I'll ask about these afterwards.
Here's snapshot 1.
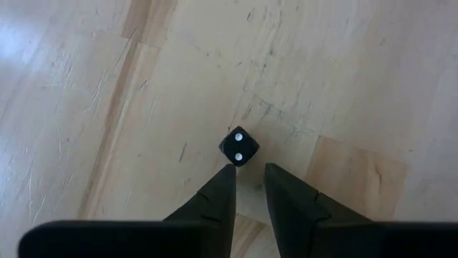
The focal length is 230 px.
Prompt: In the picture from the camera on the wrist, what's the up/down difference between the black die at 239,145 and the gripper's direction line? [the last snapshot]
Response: 14 mm up

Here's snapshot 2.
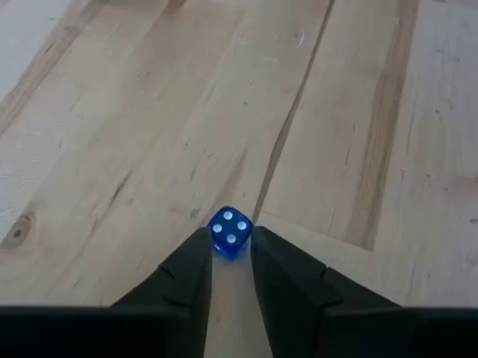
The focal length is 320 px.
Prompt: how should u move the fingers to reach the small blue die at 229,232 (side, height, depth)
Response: 1 mm to the left, then 0 mm up, then 4 mm forward

